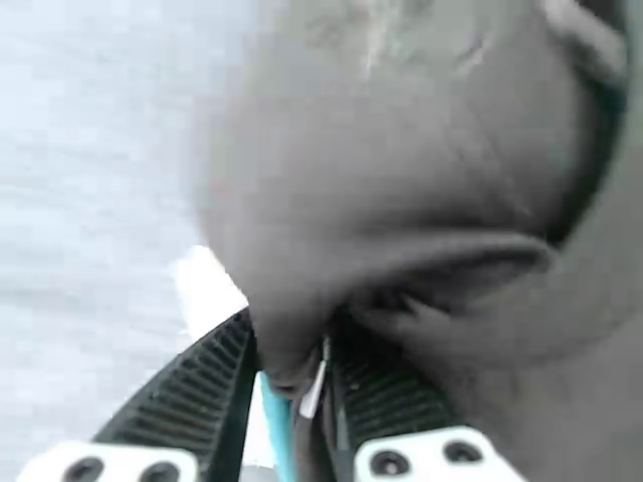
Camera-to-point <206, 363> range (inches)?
~3.9 inches
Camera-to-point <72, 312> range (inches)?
~6.4 inches
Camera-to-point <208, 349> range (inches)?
~4.0 inches
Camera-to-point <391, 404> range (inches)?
~3.3 inches
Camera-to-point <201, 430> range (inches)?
~3.2 inches
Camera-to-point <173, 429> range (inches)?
~3.2 inches
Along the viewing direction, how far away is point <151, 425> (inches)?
~3.2 inches
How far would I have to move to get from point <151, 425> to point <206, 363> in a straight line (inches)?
~0.7 inches
